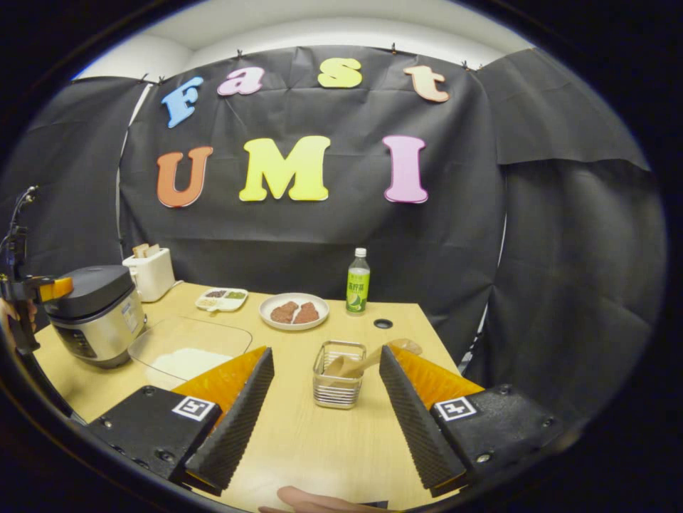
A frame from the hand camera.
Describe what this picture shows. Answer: A two-jawed gripper faces a light wooden table holding a cooker, a toaster, a plate of food, a bottle and a wire basket, with large colourful letters on a black backdrop behind.
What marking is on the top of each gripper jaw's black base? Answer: Each has a square black-and-white printed marker on it.
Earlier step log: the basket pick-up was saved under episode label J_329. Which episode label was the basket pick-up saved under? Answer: J_329
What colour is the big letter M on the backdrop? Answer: Yellow
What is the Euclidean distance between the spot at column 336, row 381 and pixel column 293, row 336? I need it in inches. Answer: around 9.9 inches
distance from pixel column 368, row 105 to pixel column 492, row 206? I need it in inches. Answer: around 27.3 inches
